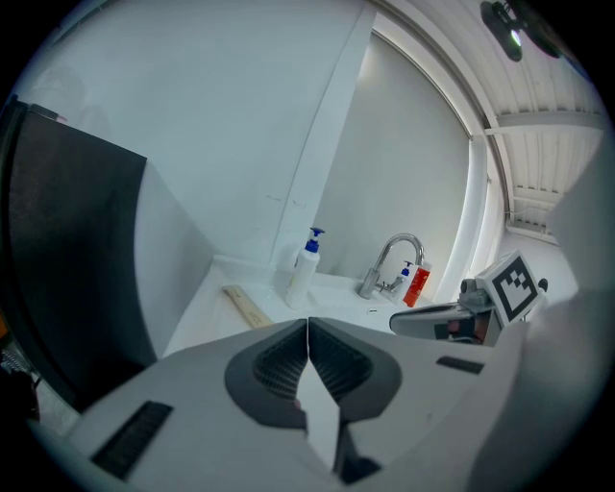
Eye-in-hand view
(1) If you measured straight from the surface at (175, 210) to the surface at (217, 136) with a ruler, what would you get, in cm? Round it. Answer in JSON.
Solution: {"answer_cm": 23}
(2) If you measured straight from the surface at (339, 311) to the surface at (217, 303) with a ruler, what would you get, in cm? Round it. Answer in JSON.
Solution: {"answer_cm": 30}
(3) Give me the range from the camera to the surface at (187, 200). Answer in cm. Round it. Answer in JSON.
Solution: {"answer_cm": 31}
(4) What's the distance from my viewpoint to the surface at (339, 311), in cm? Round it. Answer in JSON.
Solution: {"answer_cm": 37}
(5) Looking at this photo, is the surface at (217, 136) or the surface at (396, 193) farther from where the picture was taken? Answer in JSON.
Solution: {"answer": "surface at (396, 193)"}
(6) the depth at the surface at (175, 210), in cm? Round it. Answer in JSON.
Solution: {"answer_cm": 30}
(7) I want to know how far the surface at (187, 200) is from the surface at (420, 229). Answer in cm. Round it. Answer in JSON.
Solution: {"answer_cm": 122}
